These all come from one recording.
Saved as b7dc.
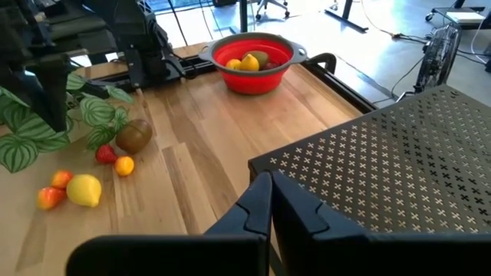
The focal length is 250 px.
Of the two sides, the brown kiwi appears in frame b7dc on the left.
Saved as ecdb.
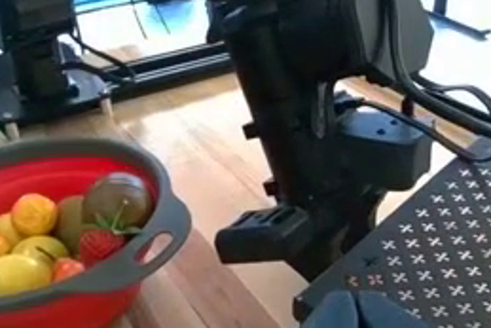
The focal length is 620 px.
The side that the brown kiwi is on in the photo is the left.
